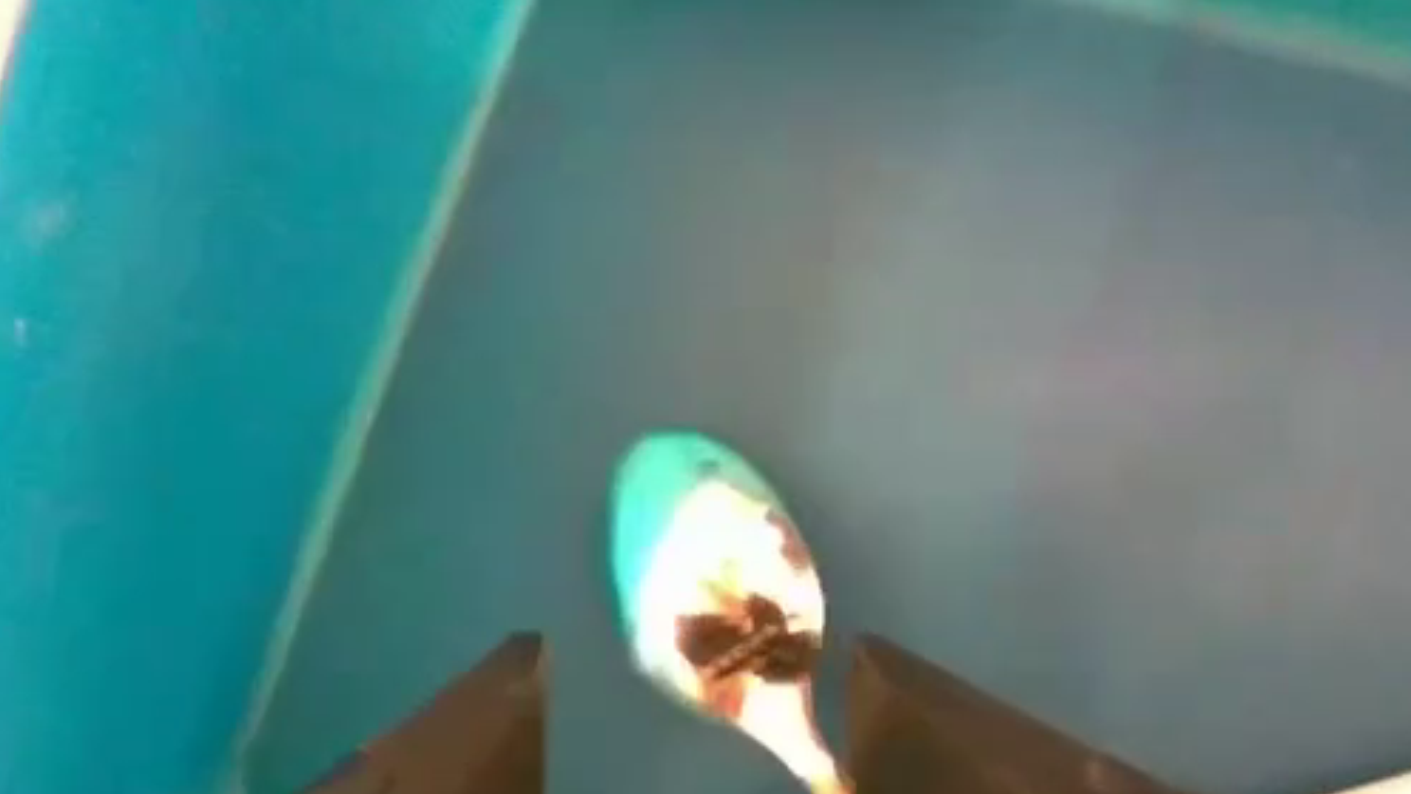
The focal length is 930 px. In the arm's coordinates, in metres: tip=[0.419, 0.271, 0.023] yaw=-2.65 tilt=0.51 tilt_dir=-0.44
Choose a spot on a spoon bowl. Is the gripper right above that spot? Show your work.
Spoon bowl: at (718, 576)
Where the gripper would land: (714, 662)
Error right in the image ≈ 0.001 m
Error up in the image ≈ 0.011 m
Image right, in the arm's axes = (cos(yaw), sin(yaw)) = (cos(-2.65), sin(-2.65)) = (-0.882, -0.472)
Image up, in the arm's axes = (-sin(yaw), cos(yaw)) = (0.472, -0.882)
Move = error right × image right + error up × image up = 0.001 × (-0.882, -0.472) + 0.011 × (0.472, -0.882) = (0.004, -0.010) m
New position = tip + move = (0.419, 0.271) + (0.004, -0.010) = (0.423, 0.261) m
Distance to move = √(0.004² + (-0.010)²) = 0.011 m
Lined up (within 0.02 m)? 0.011 < 0.02, so yes
